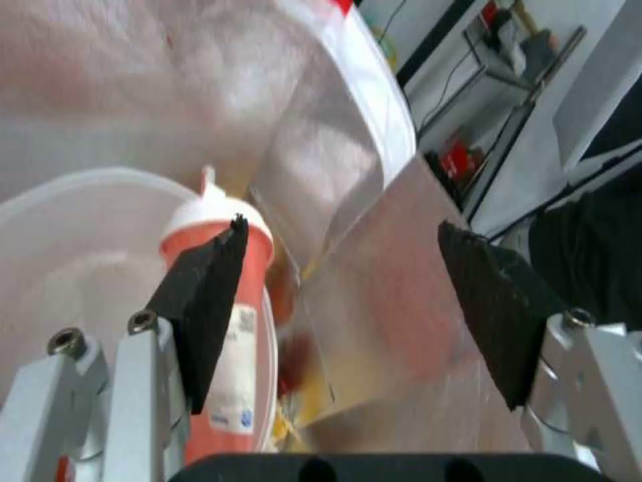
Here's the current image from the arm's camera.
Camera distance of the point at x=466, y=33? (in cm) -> The depth is 145.5 centimeters.
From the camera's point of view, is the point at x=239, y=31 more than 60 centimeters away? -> No
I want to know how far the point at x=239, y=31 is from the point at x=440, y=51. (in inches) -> The distance is about 56.2 inches.
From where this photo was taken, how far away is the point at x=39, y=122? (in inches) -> Somewhere near 9.1 inches.
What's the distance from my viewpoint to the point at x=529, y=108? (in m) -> Its depth is about 2.059 meters.
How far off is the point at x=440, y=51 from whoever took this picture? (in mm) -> 1425 millimeters from the camera.
